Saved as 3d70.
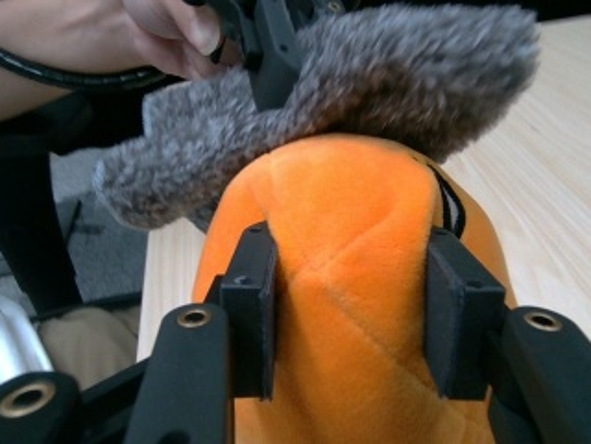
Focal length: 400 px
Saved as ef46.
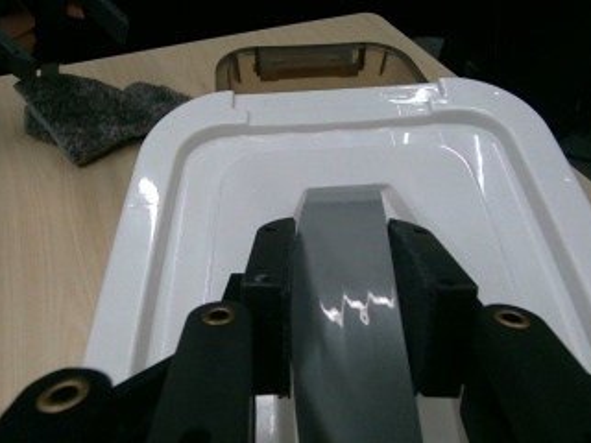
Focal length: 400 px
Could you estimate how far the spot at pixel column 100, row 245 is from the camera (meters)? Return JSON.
{"value_m": 0.361}
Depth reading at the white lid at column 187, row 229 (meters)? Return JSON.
{"value_m": 0.135}
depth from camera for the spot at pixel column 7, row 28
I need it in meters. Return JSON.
{"value_m": 0.325}
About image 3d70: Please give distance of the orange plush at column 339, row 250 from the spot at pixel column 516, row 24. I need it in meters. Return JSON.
{"value_m": 0.080}
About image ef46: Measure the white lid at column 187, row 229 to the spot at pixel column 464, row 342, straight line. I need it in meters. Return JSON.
{"value_m": 0.095}
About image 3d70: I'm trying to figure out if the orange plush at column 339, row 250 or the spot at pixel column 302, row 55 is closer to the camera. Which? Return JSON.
{"value": "orange plush at column 339, row 250"}
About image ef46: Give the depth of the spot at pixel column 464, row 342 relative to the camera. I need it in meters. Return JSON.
{"value_m": 0.070}
